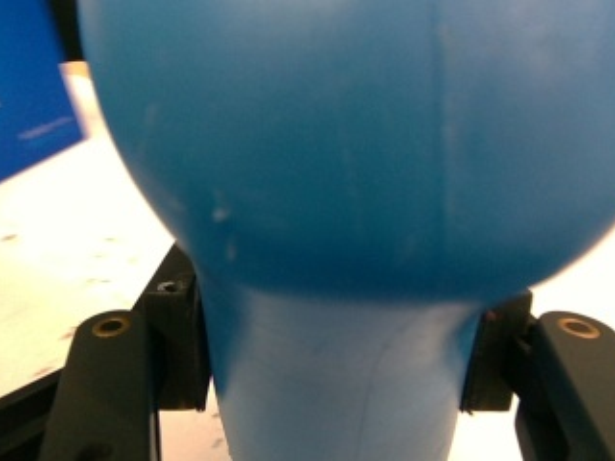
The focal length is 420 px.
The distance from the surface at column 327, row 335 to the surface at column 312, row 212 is 2.2 centimetres.
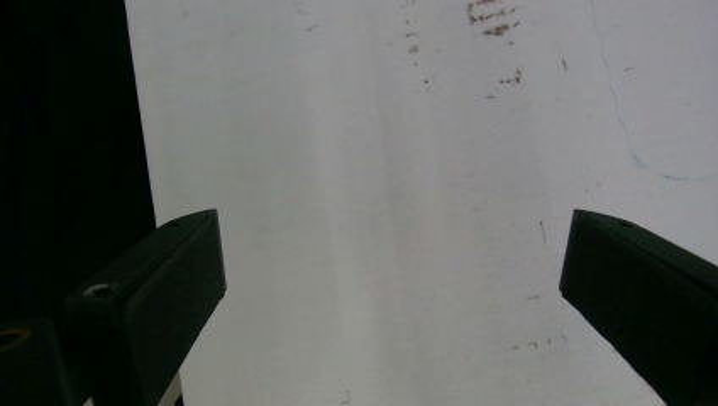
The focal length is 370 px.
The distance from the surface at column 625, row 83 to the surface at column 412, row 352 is 21.3 centimetres.
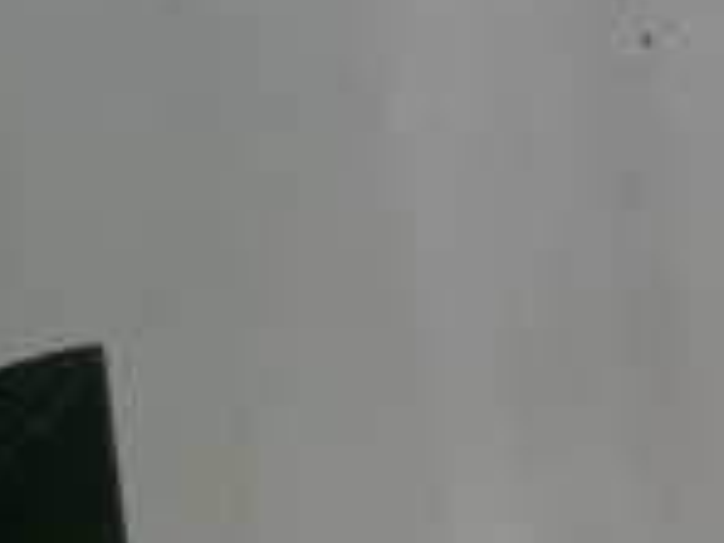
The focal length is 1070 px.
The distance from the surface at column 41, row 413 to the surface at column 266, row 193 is 15.8 centimetres.
